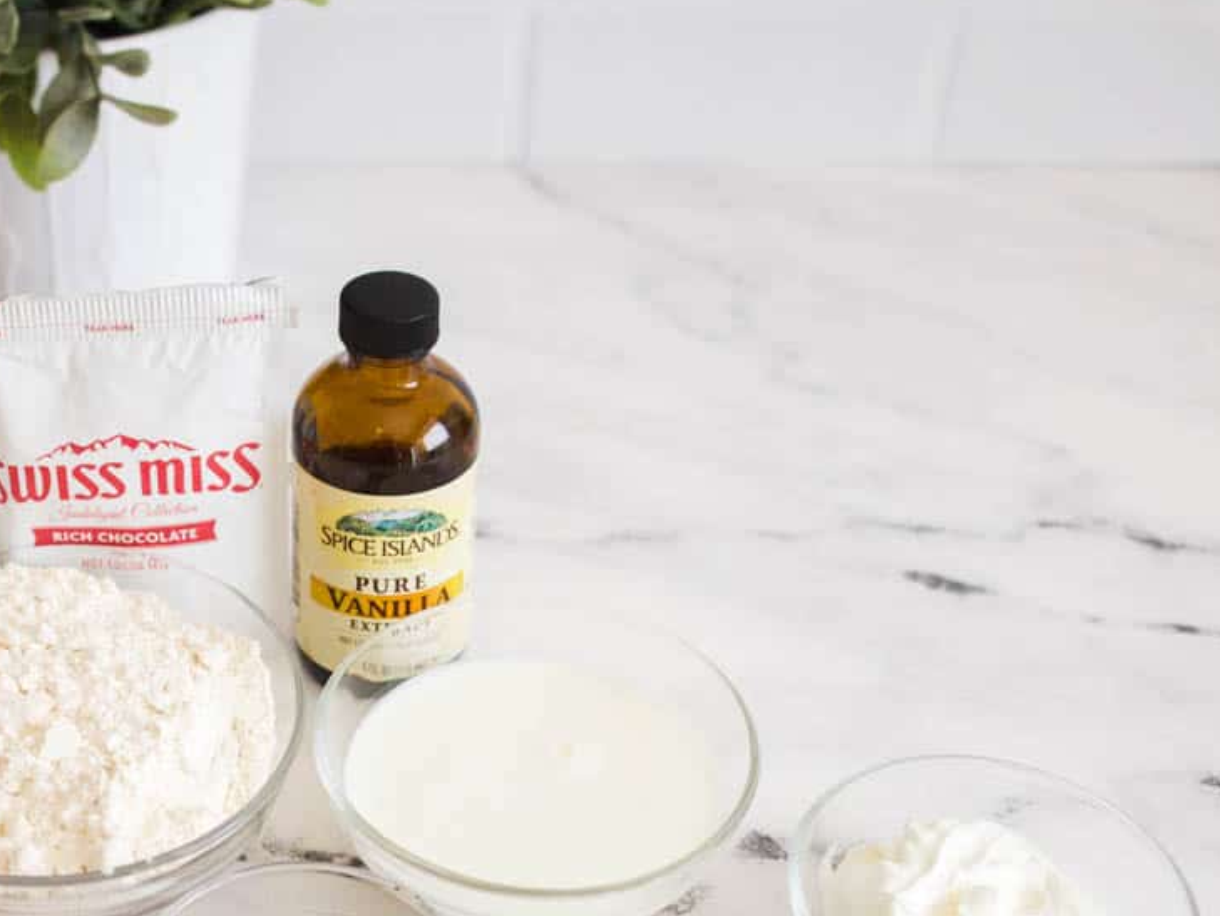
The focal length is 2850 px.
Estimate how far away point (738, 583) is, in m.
0.795
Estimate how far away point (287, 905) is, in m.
0.687
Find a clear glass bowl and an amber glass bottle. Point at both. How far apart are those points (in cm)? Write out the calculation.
Clear glass bowl: pixel (64, 890), depth ≈ 66.5 cm
Amber glass bottle: pixel (384, 483), depth ≈ 71.0 cm
Offset in the image plane ≈ 12.4 cm
Depth offset = 71.0 − 66.5 = 4.5 cm
Distance = √(offset in the image plane² + depth offset²) = √(12.4² + 4.5²) = 13.2 cm
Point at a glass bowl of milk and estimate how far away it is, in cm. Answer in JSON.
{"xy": [534, 767], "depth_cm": 70.3}
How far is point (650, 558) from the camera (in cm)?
80.5
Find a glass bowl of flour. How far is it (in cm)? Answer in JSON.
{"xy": [52, 737], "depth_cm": 67.9}
